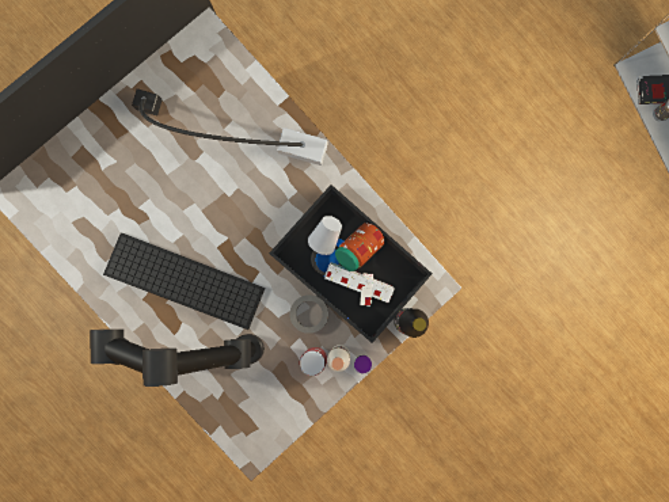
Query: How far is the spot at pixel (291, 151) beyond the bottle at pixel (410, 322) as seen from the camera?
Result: ~0.8 feet.
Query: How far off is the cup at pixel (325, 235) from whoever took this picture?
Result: ~4.6 feet.
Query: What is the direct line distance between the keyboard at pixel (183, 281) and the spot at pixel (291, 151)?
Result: ~1.6 feet.
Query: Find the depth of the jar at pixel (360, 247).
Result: ~4.7 feet.
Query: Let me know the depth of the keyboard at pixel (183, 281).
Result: ~5.1 feet.
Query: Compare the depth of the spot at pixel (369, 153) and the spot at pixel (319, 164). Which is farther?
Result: The spot at pixel (369, 153).
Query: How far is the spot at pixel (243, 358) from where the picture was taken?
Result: ~4.4 feet.
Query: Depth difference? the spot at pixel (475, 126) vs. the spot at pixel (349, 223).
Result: ~2.2 feet.
